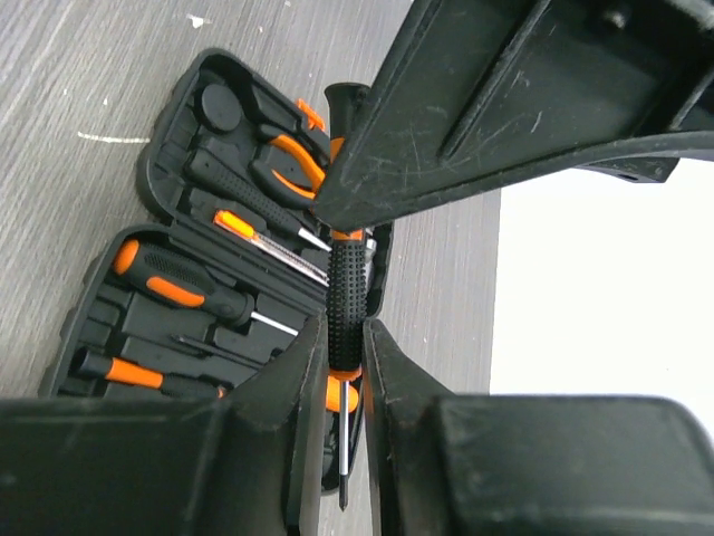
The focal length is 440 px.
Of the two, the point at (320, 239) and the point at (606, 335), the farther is the point at (606, 335).
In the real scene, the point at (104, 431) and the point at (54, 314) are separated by 0.264 m, point to point.
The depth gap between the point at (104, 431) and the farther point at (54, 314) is 0.216 m.
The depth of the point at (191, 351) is 0.290 m.
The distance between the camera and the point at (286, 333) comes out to 0.350 m.
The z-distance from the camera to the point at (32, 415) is 0.033 m.
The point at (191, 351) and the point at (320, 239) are 0.157 m apart.
